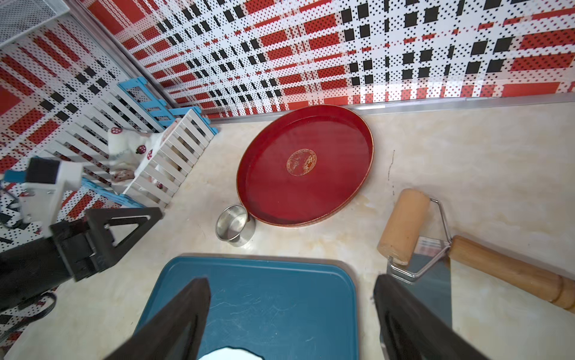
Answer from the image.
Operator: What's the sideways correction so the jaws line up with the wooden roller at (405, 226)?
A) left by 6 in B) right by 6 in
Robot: B
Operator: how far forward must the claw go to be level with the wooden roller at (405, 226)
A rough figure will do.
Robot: 6 in.
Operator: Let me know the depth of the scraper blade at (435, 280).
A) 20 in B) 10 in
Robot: B
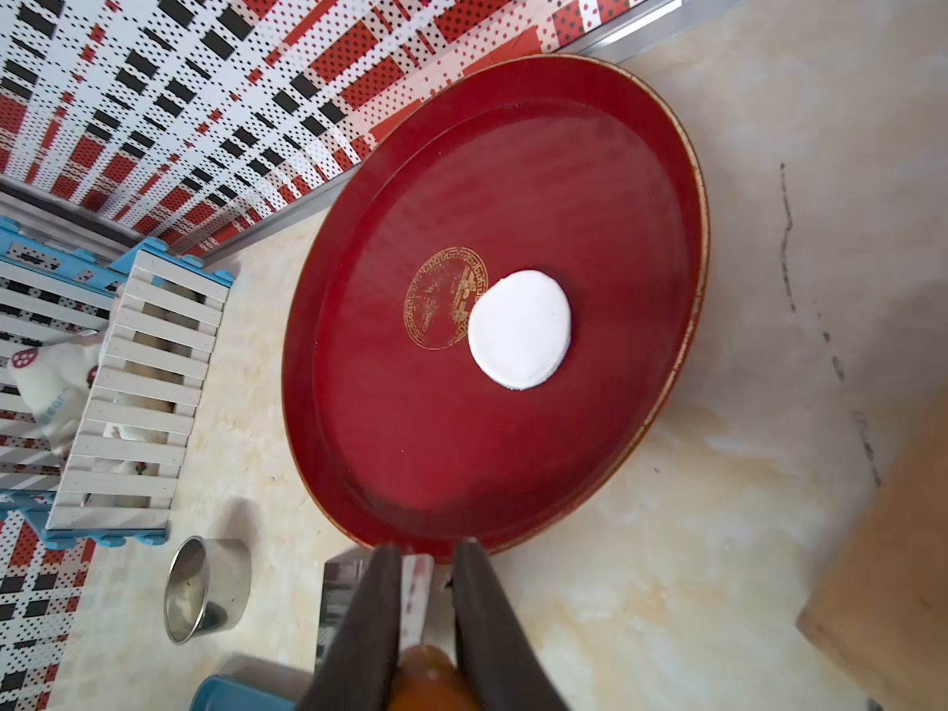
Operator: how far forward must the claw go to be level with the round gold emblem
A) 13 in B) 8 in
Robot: B
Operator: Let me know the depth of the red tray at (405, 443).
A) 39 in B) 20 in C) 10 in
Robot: C
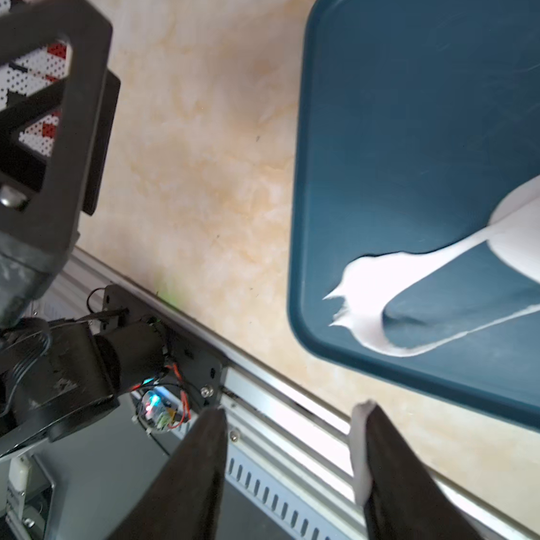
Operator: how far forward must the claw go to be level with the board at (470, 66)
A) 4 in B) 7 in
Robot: B
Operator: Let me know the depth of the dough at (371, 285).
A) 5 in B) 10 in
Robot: B
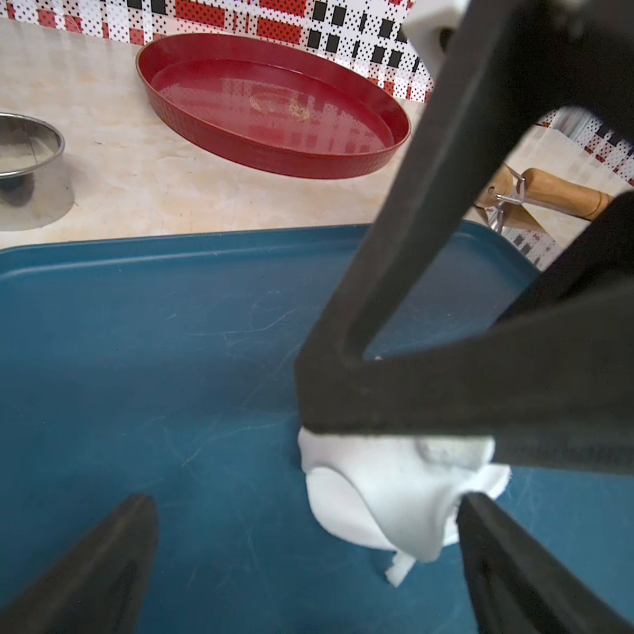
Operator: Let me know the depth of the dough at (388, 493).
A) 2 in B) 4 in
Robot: B
